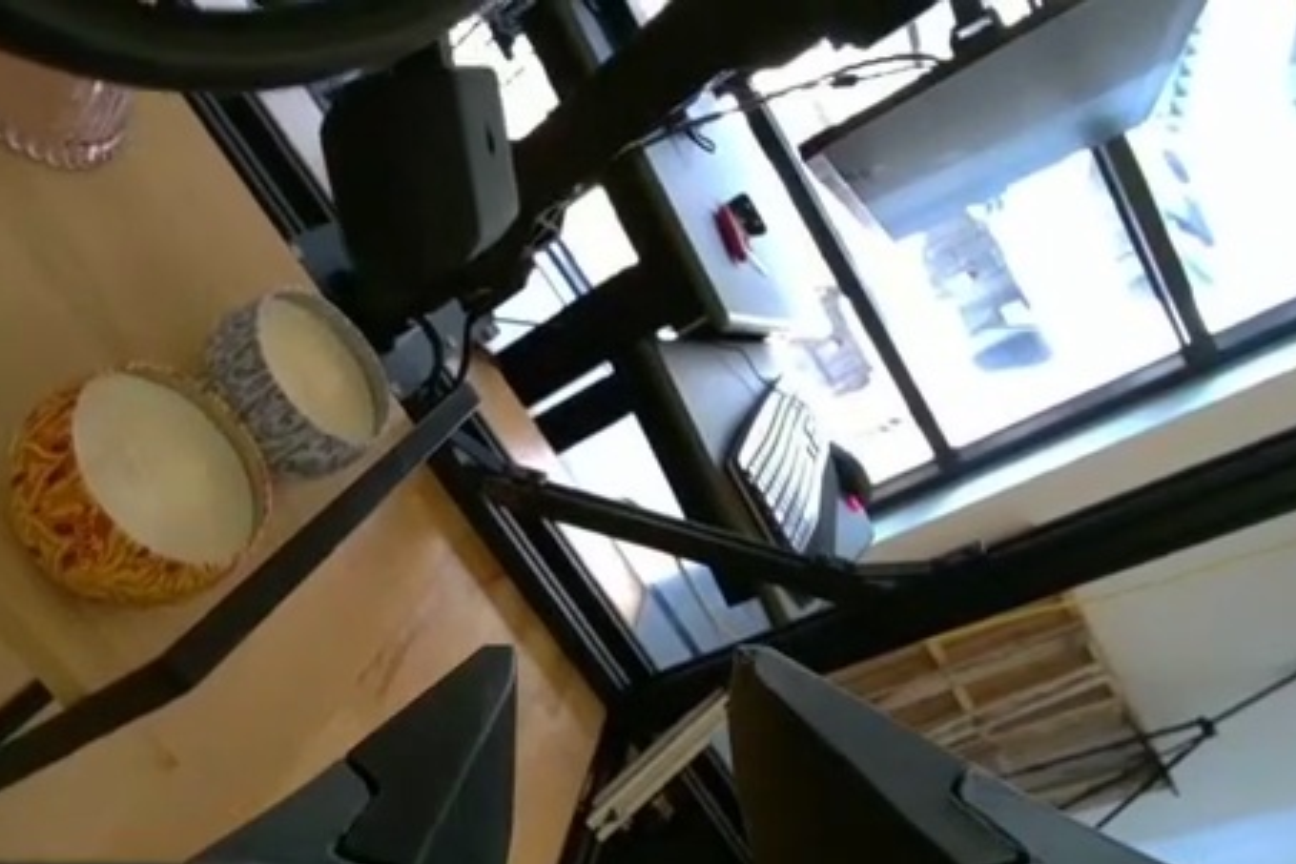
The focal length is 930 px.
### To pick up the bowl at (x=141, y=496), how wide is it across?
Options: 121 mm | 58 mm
58 mm

